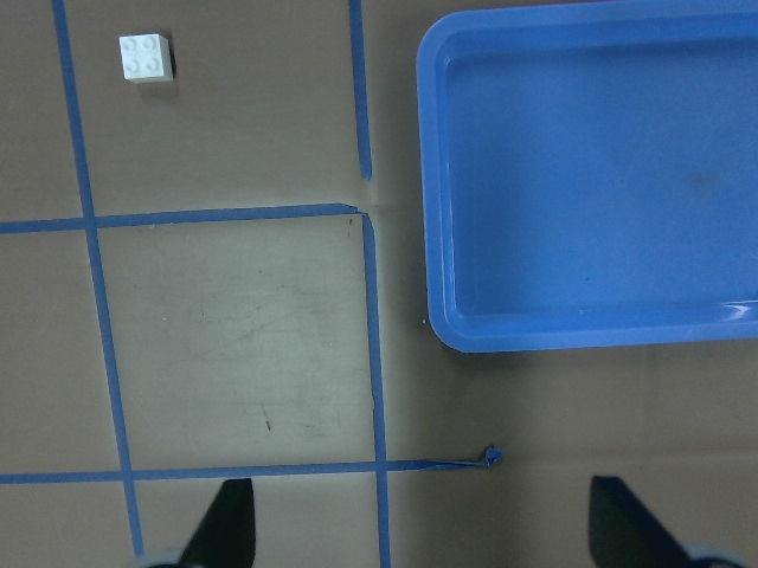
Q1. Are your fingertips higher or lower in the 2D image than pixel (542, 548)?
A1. The fingertips are higher in the 2D image.

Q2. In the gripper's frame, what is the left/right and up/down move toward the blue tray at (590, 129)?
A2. Shift 15.6 cm right and 15.2 cm up.

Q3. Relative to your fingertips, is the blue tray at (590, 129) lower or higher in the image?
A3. In the image, the blue tray at (590, 129) appears higher than the fingertips.

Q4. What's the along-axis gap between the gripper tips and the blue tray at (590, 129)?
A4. 31.1 cm ahead.

